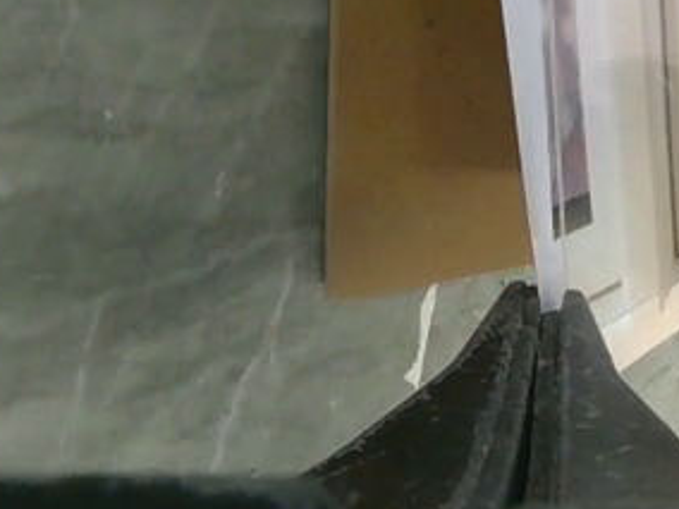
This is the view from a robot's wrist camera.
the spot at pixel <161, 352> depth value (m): 0.194
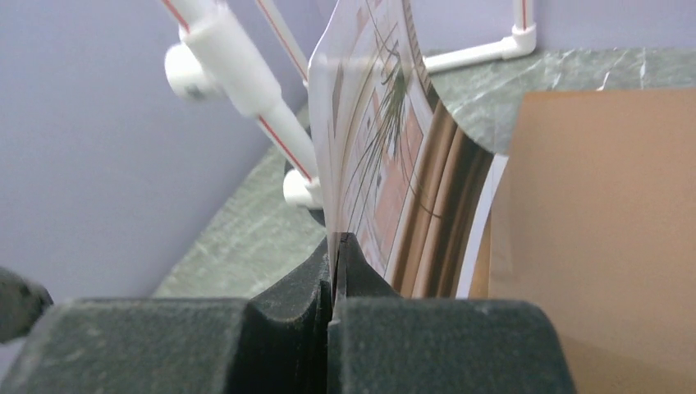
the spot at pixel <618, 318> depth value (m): 0.316
